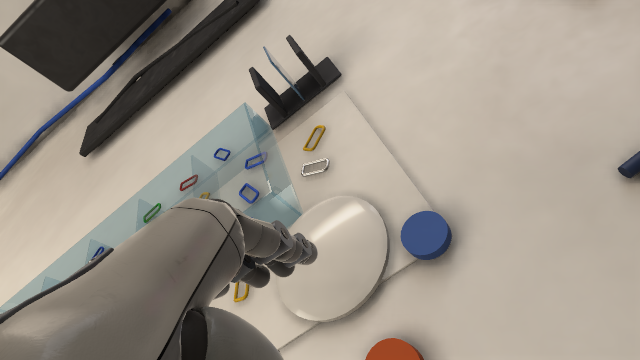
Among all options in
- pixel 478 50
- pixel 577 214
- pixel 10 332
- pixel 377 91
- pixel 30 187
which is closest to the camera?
pixel 10 332

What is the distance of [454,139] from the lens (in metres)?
0.34

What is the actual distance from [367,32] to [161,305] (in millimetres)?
499

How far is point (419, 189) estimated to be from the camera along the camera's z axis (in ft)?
1.08

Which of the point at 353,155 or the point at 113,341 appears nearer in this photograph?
the point at 113,341

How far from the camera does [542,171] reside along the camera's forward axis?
10.95 inches

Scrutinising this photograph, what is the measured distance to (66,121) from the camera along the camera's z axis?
1287mm

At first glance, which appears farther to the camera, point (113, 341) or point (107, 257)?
point (107, 257)

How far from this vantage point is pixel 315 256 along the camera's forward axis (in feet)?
0.71

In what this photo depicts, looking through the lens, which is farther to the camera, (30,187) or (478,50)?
(30,187)

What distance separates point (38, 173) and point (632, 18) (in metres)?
1.38

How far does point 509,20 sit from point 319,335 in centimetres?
35.6

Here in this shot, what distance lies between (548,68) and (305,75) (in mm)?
310

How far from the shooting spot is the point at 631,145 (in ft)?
0.83

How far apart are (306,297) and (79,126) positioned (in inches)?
44.58

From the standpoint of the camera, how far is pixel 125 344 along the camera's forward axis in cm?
7.2

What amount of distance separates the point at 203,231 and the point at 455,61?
0.36 metres

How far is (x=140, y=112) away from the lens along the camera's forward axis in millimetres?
885

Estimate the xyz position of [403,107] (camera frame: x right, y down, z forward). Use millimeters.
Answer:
(89, -77, 397)

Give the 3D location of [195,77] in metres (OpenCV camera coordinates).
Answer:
(-0.269, -0.221, 0.801)

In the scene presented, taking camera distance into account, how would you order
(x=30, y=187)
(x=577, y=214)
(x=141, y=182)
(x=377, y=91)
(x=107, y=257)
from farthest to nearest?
(x=30, y=187) > (x=141, y=182) > (x=377, y=91) > (x=577, y=214) > (x=107, y=257)

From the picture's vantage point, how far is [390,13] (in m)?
0.51

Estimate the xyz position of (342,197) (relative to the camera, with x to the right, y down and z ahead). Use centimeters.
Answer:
(2.2, 1.7, 36.5)
